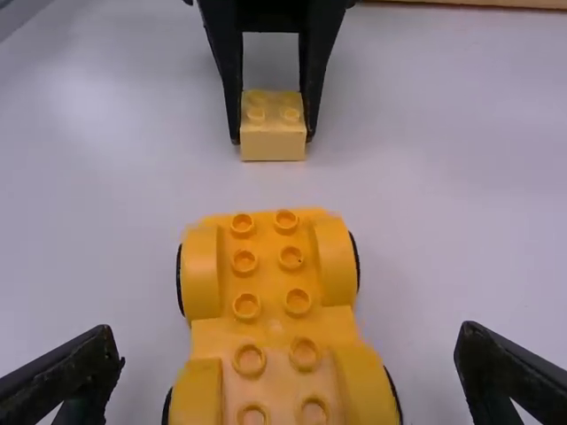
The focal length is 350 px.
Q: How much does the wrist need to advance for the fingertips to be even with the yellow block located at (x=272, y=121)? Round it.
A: Roughly 11 cm.
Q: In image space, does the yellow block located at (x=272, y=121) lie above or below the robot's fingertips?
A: Above.
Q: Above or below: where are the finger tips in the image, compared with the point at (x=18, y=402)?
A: Above.
